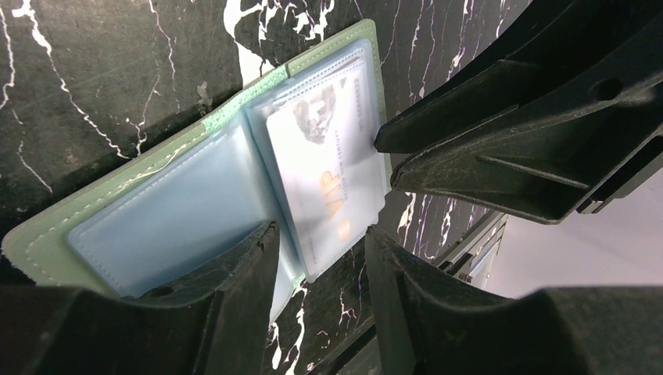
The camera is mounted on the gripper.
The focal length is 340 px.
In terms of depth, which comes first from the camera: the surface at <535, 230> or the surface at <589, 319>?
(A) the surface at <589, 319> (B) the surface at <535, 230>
(A)
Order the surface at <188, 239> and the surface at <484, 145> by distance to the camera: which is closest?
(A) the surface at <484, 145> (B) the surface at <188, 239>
(B)
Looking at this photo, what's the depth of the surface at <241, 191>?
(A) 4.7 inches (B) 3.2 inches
(A)
